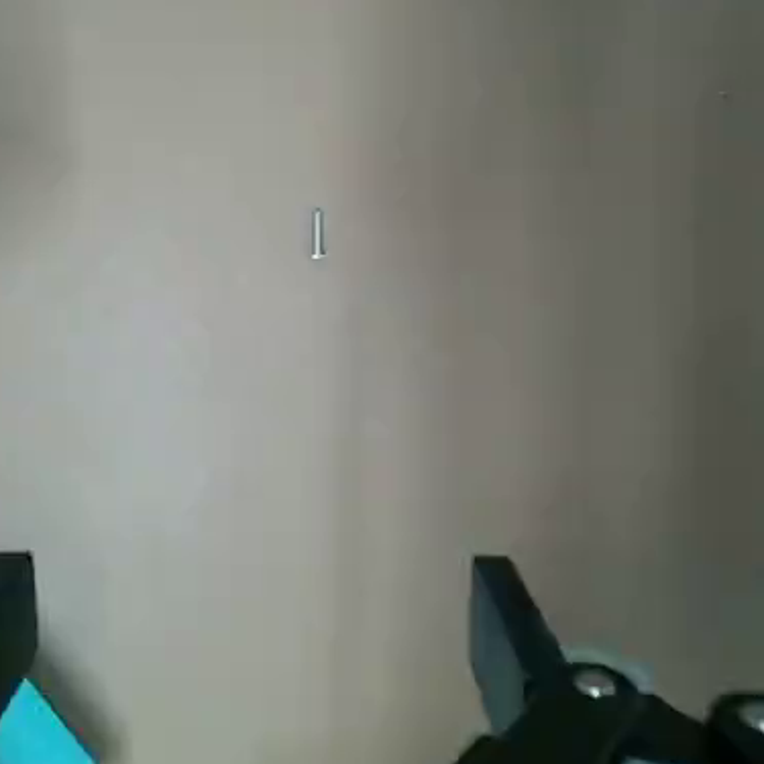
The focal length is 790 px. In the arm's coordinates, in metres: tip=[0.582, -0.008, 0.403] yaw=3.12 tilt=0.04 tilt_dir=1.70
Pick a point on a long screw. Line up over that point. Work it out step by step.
Long screw: pixel (318, 233)
Going straight down, the gripper lands at: (293, 289)
Offset right in the image: about 0.017 m
Offset up in the image: about 0.039 m
Image right, in the arm's axes = (cos(yaw), sin(yaw)) = (cos(3.12), sin(3.12)) = (-1.000, 0.022)
Image up, in the arm's axes = (-sin(yaw), cos(yaw)) = (-0.022, -1.000)
Move = offset right * image right + offset up * image up = 0.017 * (-1.000, 0.022) + 0.039 * (-0.022, -1.000) = (-0.018, -0.039) m
New position = tip + move = (0.582, -0.008) + (-0.018, -0.039) = (0.564, -0.047) m
Distance to move = sqrt((-0.018)^2 + (-0.039)^2) = 0.043 m
Already lined up (within 0.02 m)? 0.043 >= 0.02, so no
